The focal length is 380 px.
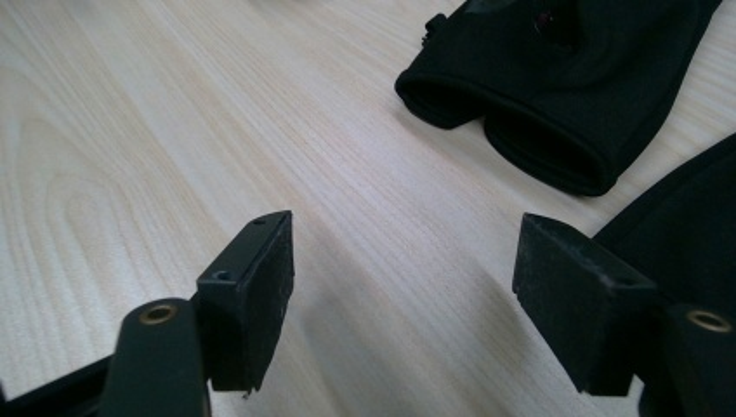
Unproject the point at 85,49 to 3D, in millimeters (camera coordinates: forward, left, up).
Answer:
(179, 135, 76)

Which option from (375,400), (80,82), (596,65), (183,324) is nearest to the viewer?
(183,324)

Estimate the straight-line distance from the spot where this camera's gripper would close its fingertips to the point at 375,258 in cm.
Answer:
1.5

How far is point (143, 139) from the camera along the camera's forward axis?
15.0 centimetres

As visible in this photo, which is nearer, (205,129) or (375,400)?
(375,400)

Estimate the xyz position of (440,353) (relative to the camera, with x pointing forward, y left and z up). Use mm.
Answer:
(107, -21, -41)

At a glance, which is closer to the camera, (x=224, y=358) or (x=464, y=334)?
(x=224, y=358)

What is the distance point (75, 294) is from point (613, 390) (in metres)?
0.146

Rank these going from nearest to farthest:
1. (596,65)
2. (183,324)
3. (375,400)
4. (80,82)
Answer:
(183,324), (375,400), (596,65), (80,82)

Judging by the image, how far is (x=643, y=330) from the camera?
6.2 centimetres

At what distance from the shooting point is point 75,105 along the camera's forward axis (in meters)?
0.161

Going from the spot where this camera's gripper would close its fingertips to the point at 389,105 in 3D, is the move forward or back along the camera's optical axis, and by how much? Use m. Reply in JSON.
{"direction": "forward", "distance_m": 0.042}

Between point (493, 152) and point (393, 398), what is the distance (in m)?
0.092

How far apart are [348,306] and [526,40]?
0.392 ft

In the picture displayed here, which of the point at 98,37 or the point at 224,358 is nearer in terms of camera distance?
the point at 224,358

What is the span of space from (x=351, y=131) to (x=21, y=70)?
6.25 inches

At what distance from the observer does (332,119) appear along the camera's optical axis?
152 mm

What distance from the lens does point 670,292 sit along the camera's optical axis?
0.103 metres

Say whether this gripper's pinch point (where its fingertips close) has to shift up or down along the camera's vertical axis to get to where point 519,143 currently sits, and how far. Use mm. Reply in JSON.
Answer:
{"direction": "up", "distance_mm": 30}

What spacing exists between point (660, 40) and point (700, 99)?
0.098 ft

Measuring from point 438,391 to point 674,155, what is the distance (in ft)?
0.401

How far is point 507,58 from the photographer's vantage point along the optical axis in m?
0.134

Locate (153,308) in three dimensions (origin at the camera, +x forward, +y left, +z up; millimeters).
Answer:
(62, 36, -17)

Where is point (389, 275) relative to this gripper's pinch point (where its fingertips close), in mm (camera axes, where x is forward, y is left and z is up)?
(6, 2, -15)

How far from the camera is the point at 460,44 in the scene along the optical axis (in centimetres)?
14.1

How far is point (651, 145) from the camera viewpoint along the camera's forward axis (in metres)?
0.141

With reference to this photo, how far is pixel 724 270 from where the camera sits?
0.353 feet
